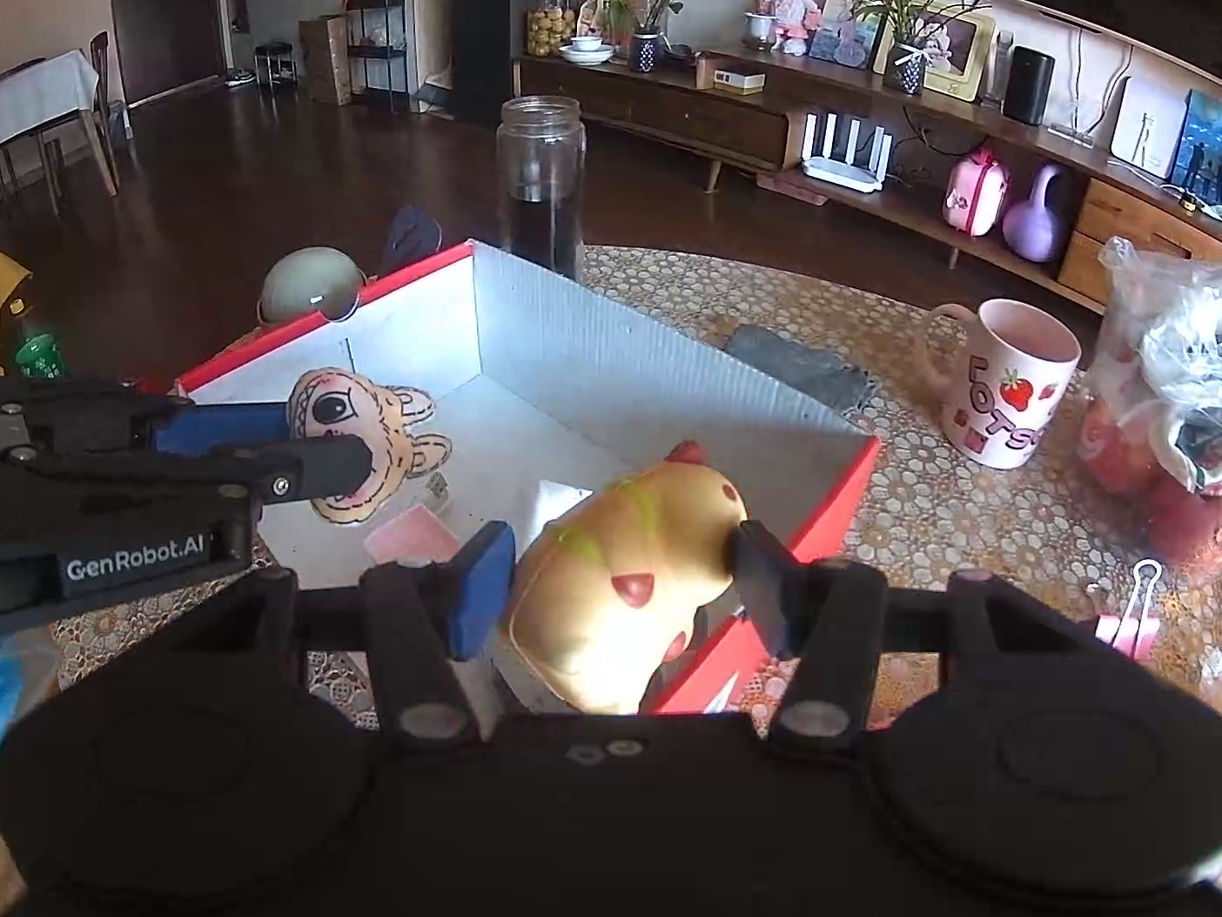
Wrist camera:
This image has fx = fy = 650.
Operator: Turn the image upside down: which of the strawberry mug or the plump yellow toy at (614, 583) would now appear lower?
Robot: The strawberry mug
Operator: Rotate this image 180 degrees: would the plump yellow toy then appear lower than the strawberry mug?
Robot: No
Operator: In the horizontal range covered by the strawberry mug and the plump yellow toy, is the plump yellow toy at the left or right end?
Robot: Left
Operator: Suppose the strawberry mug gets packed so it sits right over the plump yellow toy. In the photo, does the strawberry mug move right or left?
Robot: Left
